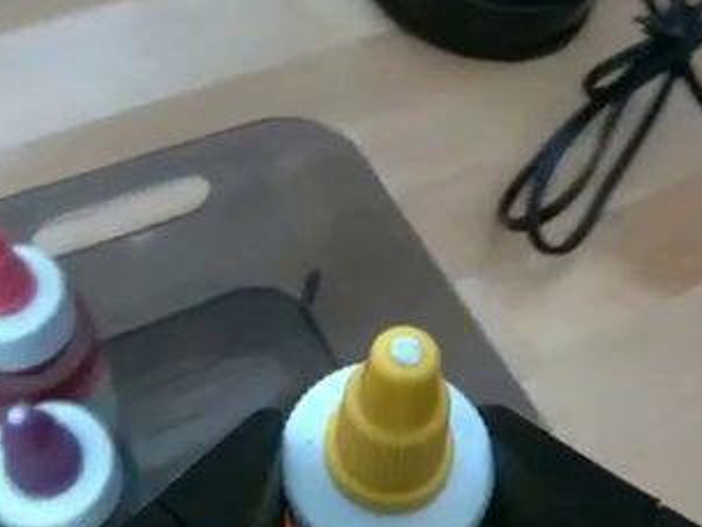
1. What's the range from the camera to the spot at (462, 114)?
Approximately 373 millimetres.
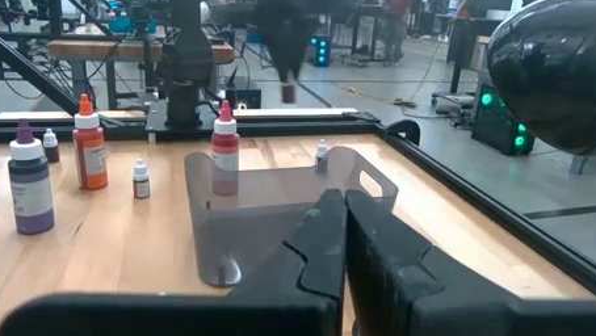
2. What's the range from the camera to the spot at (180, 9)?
Approximately 666 millimetres.
